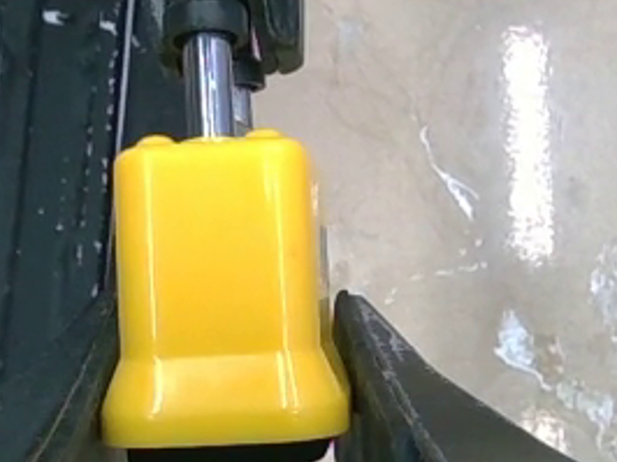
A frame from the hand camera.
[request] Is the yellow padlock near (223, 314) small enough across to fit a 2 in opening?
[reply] Yes.
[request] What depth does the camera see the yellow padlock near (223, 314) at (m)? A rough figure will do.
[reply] About 0.10 m.
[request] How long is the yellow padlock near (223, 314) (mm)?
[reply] About 34 mm.
